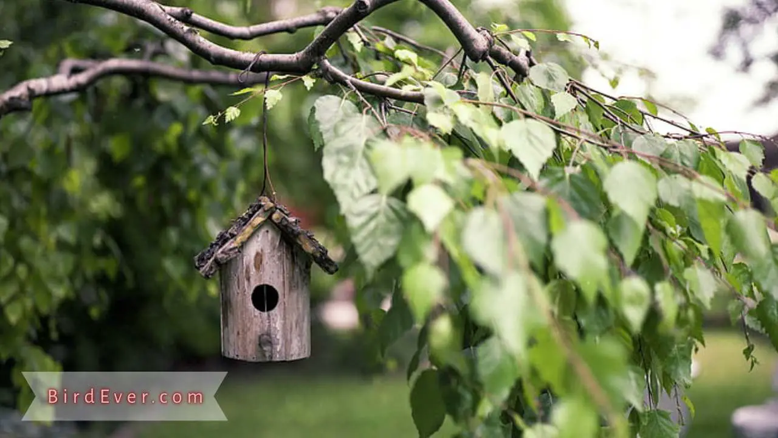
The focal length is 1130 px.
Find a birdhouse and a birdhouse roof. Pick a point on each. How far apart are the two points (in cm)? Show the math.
Birdhouse: pixel (264, 283), depth ~ 119.2 cm
Birdhouse roof: pixel (249, 226), depth ~ 116.9 cm
Gap in the image plane ~ 6.2 cm
Depth gap = 119.2 - 116.9 = 2.3 cm
Total distance = sqrt(gap in the image plane**2 + depth gap**2) = sqrt(6.2**2 + 2.3**2) = 6.6 cm
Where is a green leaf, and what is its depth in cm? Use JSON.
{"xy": [344, 148], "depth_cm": 91.3}
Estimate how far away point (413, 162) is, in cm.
84.0
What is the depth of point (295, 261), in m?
1.200
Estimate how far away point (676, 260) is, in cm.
93.5
